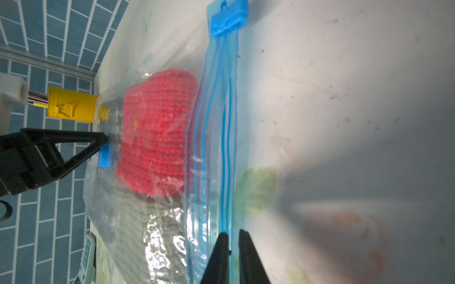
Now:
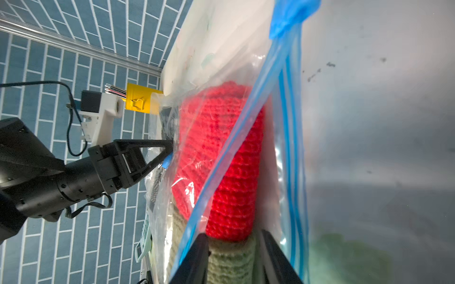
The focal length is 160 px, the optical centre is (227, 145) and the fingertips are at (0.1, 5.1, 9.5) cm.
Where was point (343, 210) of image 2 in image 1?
[252, 150]
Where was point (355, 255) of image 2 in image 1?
[260, 177]
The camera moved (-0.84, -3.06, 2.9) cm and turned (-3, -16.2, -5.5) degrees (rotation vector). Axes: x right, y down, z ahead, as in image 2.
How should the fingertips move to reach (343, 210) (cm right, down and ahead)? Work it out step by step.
In image 1: (252, 150)
Lens distortion: small
Without the rotation = (252, 150) rotated by (3, 16.2, 5.5) degrees = (302, 147)
Shift in y = 147 - 210 = -63 px
Pixels from centre = 147 - 145 = 2 px
Depth = (focal length * move down - pixels from centre * move ahead) / shift = (160 * (-3.06) - 2 * 2.9) / (-63) = (-489.6 - 5.8) / (-63) = -495.4 / (-63) = 7.9 cm
Right of the camera: about 5.7 cm
Down from the camera: about 3.0 cm
Offset = (right, down, depth) - fingertips = (5.7, 3.0, 7.9) - (0.1, 5.1, 9.5) = (5.6, -2.1, -1.6) cm
Between the fingers? no
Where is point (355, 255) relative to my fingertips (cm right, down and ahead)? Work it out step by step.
In image 1: (260, 177)
Lens distortion: small
Without the rotation = (260, 177) rotated by (3, 16.2, 5.5) degrees = (308, 177)
Shift in y = 177 - 255 = -78 px
Pixels from centre = 177 - 145 = 32 px
Depth = (focal length * move down - pixels from centre * move ahead) / shift = (160 * (-3.06) - 32 * 2.9) / (-78) = (-489.6 - 92.8) / (-78) = -582.4 / (-78) = 7.5 cm
Right of the camera: about 6.0 cm
Down from the camera: about 4.8 cm
Offset = (right, down, depth) - fingertips = (6.0, 4.8, 7.5) - (0.1, 5.1, 9.5) = (5.9, -0.3, -2.0) cm
Between the fingers? no
